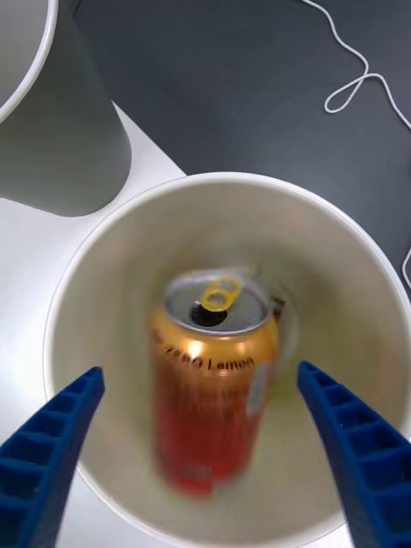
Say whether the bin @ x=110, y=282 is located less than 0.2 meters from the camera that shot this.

No.

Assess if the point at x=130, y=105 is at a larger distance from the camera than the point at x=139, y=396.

Yes.

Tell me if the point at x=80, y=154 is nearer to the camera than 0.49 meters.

Yes.

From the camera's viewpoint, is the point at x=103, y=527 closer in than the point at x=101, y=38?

Yes.

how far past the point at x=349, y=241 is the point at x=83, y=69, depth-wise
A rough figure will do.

Approximately 0.08 meters.

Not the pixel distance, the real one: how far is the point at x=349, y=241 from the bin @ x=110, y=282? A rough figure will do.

That's roughly 0.16 meters.

